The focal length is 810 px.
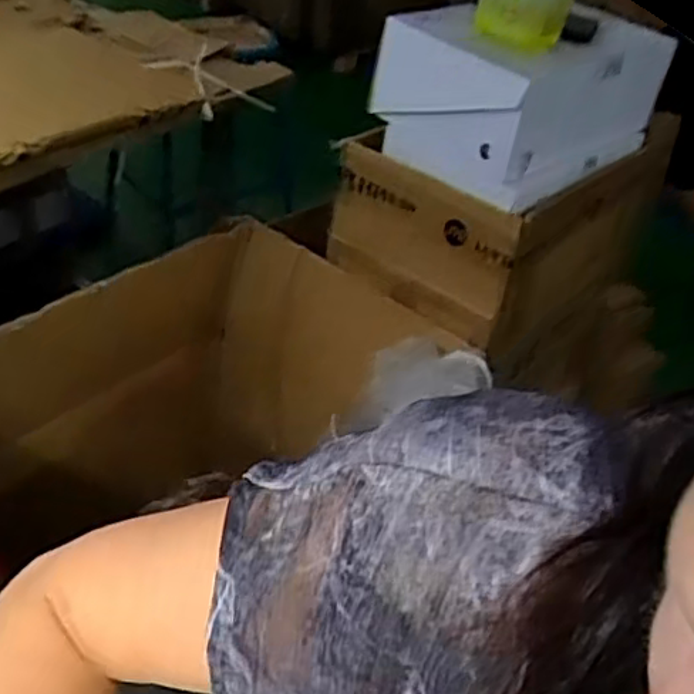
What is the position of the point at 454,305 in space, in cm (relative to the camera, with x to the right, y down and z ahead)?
(14.7, -5.7, 110.6)

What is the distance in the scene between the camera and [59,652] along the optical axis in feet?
1.067

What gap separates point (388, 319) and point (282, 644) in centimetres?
123.3

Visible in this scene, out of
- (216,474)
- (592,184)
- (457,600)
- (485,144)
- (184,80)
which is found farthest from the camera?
(216,474)

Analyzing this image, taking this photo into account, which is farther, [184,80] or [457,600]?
[184,80]

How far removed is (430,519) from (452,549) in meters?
0.010

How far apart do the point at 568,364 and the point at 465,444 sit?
126.6 cm

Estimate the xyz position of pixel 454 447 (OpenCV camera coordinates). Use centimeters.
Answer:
(3.0, 2.8, 22.6)

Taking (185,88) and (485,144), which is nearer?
(485,144)

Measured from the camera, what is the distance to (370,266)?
1.117m

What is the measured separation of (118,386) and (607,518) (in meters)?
1.189

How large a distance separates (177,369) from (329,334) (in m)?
0.279

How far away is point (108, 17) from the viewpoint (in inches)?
57.43

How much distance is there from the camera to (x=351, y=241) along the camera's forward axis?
1124 mm

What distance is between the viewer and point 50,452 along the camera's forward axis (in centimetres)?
125.0

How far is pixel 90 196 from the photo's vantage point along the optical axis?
91.20 inches

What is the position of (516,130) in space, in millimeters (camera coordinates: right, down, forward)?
(201, -257, 958)

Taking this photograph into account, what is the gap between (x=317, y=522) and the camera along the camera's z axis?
246 mm

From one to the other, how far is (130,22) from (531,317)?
0.900 meters

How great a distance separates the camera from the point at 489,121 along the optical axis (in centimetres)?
95.4

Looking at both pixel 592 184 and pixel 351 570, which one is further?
pixel 592 184

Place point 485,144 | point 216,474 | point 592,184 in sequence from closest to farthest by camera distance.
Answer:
point 485,144 → point 592,184 → point 216,474

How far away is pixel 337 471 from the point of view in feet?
0.813
